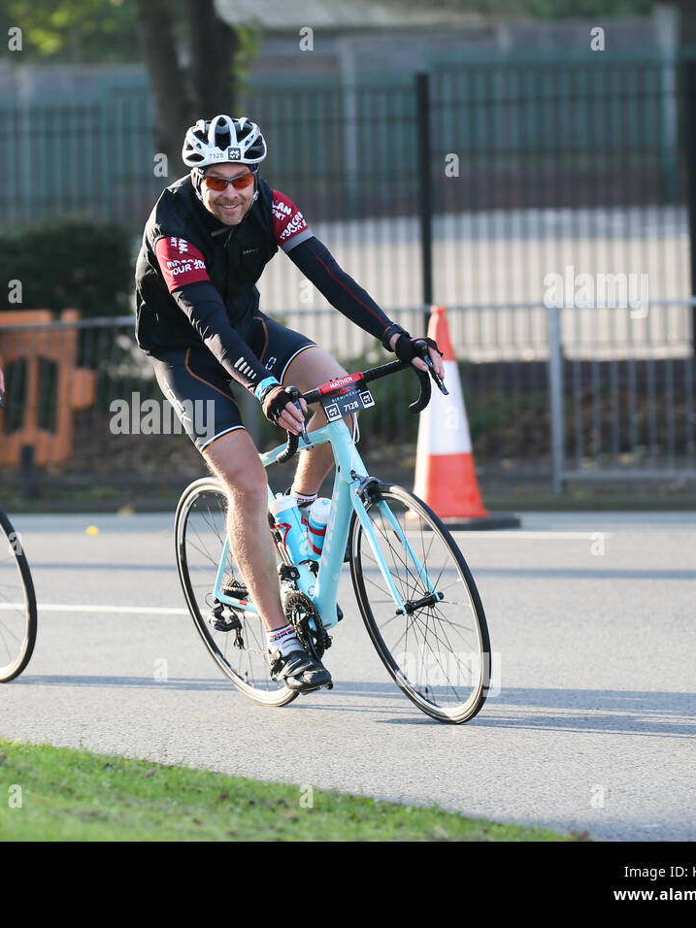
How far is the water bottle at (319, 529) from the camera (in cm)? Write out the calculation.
Edge pixels: (327, 497), (315, 552)
Real span ~ 20.0 cm
Apparent span = sqrt((327 - 315)**2 + (552 - 497)**2) = 56 px
Focal length ~ 3570 px
Distance = focal length * real span / apparent span = 3570 * 20.0 / 56 = 1275.0 cm
